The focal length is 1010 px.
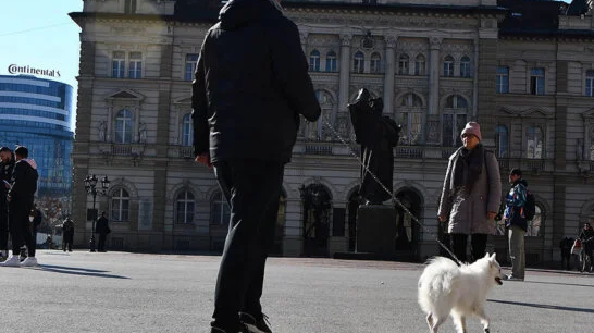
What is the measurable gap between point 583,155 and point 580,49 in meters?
6.59

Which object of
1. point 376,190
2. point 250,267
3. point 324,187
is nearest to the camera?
point 250,267

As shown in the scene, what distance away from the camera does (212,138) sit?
6.10 metres

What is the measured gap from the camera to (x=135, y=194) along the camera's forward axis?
60189 mm

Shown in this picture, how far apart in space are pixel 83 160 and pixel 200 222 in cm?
790

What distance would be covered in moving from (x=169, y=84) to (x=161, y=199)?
6922 millimetres

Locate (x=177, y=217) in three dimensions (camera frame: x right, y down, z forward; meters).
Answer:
(-6.97, 2.97, 60.06)

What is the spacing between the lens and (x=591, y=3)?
62551 mm

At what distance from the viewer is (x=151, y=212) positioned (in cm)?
5991

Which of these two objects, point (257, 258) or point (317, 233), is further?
point (317, 233)

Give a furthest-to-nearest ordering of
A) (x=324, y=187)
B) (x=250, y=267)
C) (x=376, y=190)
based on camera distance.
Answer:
(x=324, y=187)
(x=376, y=190)
(x=250, y=267)

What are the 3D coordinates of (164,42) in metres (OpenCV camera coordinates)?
(-7.90, -7.40, 61.34)

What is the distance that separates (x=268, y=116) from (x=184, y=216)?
179ft

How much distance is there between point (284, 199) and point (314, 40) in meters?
9.49

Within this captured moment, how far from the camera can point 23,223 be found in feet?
55.5

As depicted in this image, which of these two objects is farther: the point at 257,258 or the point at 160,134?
the point at 160,134

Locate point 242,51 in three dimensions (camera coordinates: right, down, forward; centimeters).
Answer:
(-32, -68, 600)

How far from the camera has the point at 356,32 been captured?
58.7 metres

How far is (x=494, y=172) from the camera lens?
10608 mm

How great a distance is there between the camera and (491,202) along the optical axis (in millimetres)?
10571

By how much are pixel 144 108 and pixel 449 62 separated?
1843cm

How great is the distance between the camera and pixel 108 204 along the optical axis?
2374 inches

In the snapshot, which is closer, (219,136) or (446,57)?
(219,136)
